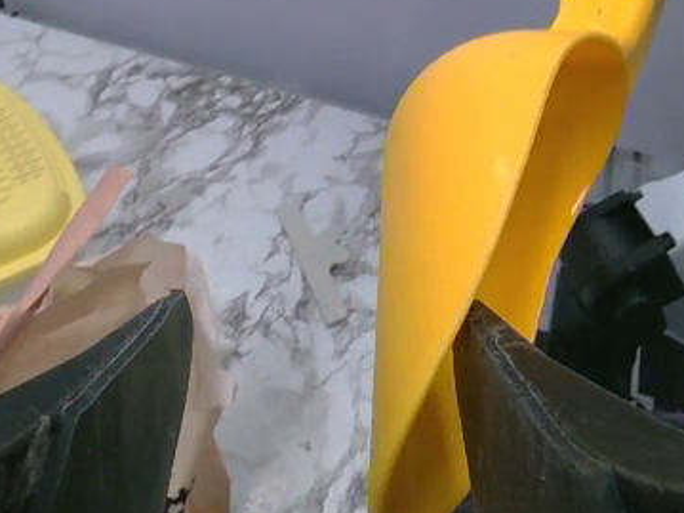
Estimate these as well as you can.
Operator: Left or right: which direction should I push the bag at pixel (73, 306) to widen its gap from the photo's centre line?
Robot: left
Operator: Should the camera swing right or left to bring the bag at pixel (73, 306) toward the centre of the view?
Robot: left
